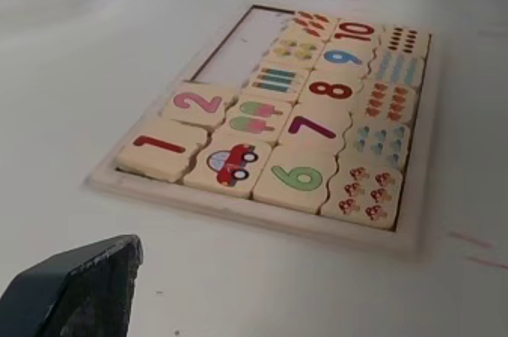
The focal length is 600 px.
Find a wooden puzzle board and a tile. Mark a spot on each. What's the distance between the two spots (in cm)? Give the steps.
Wooden puzzle board: at (312, 100), depth ~ 28.9 cm
Tile: at (229, 167), depth ~ 24.4 cm
Difference in the image plane ~ 5.0 cm
Depth difference = 28.9 - 24.4 = 4.5 cm
Distance = sqrt(difference in the image plane**2 + depth difference**2) = sqrt(5.0**2 + 4.5**2) = 6.7 cm
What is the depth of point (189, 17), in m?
0.367
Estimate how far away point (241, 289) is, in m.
0.200
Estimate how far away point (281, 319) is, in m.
0.191
